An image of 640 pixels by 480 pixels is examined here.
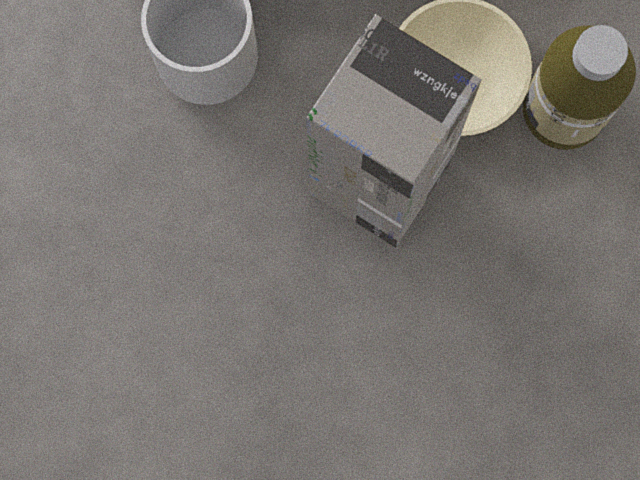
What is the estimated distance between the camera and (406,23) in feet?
3.012

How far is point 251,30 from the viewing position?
0.877 m

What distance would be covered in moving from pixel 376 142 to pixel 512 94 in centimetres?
21.9

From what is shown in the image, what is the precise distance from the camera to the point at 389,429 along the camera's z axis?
0.901 meters

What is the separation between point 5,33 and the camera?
37.40 inches

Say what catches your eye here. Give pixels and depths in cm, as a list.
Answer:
- bottle [579, 86]: 83.0 cm

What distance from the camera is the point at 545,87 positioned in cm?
85.2

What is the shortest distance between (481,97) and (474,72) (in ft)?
0.059

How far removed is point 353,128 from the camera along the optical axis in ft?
2.404

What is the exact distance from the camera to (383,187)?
776 millimetres

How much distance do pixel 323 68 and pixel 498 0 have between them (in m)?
0.130

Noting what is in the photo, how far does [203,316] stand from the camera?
91.5 cm

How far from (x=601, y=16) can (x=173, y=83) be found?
11.69 inches

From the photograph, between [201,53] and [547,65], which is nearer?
[547,65]

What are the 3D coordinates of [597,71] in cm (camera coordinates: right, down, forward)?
(16.2, -9.8, 80.8)

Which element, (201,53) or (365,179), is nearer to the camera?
(365,179)

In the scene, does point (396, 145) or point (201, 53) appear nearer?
point (396, 145)

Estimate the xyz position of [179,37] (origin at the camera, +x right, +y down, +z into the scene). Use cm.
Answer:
(-9.6, -13.8, 94.5)
